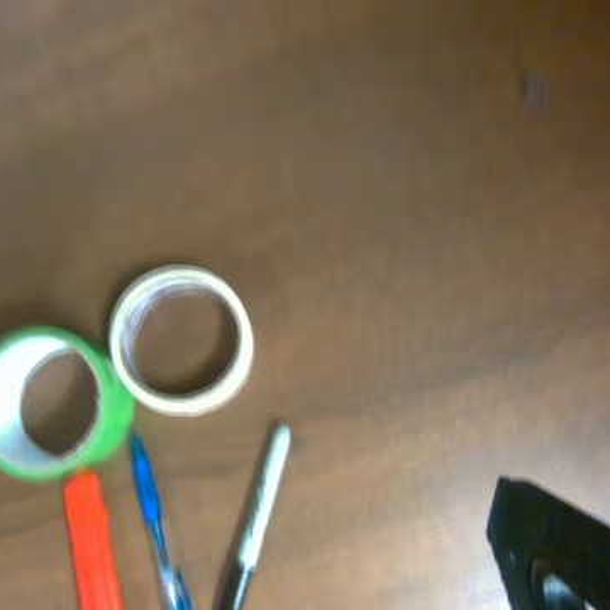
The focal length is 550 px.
Measure how far the blue pen at (173, 585) is from the gripper's fingertips. [millimetres] Leave out the unit.
290

how far is the green tape roll at (38, 344) off the gripper centerline, left or right, in millimetres? Leave out the unit. Use signs: + is right.
-128

How far back from the lens is the green tape roll at (38, 344), in millimetres? Leave out the unit.
353

